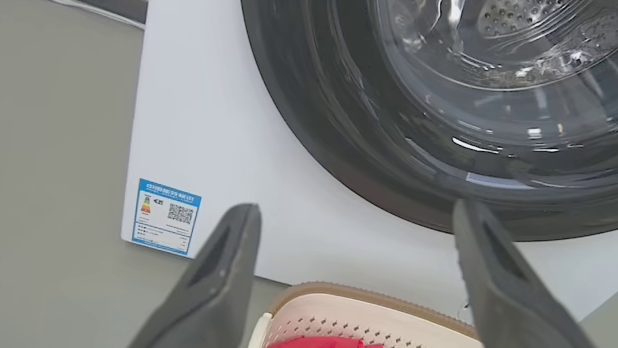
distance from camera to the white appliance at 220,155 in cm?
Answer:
49.7 centimetres
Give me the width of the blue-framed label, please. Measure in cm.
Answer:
6.8 centimetres
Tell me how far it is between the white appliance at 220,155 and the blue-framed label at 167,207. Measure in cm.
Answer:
10.8 centimetres
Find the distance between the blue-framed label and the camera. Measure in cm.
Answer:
54.6 centimetres
